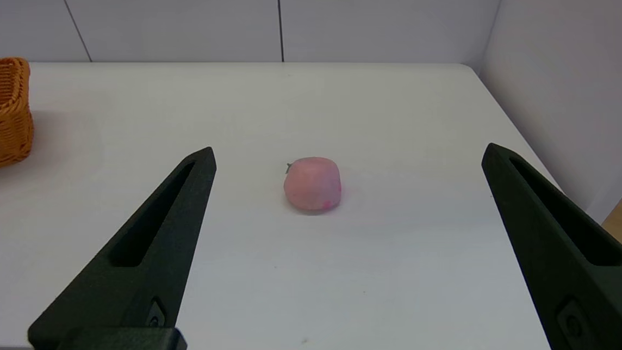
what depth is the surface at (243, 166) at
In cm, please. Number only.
45.4
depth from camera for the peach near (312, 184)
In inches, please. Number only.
15.1
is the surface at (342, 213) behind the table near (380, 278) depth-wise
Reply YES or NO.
YES.
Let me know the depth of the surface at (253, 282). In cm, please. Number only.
32.7
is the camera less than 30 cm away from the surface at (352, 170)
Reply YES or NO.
NO.
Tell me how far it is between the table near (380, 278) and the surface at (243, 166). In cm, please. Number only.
22.2
